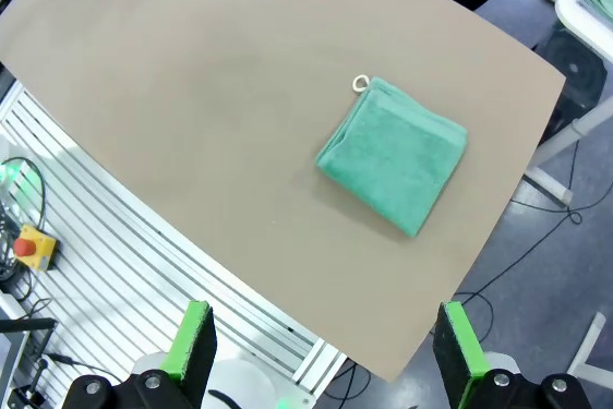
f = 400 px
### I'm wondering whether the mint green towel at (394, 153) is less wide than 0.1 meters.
Nope.

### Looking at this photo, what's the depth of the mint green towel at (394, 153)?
~554 millimeters.

